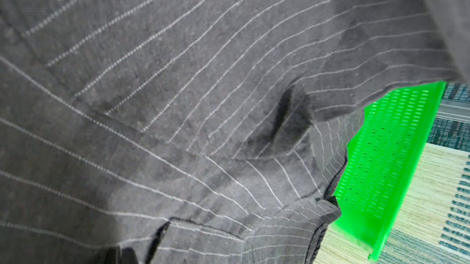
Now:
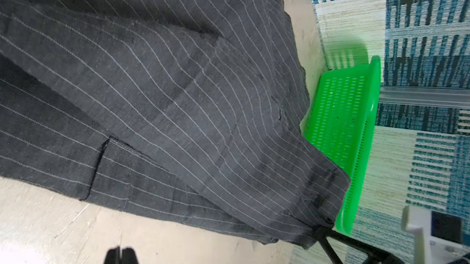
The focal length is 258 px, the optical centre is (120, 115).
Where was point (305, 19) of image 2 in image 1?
hidden
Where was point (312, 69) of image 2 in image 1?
hidden
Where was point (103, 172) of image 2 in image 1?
out of view
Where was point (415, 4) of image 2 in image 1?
out of view
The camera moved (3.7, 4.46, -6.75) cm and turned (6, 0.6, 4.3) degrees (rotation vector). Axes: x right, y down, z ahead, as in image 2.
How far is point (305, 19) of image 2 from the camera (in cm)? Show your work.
Match in image 1: hidden, so can't triangulate
Depth ≈ 50.9 cm
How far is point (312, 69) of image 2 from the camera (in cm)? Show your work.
Match in image 1: hidden, so can't triangulate
Depth ≈ 58.7 cm
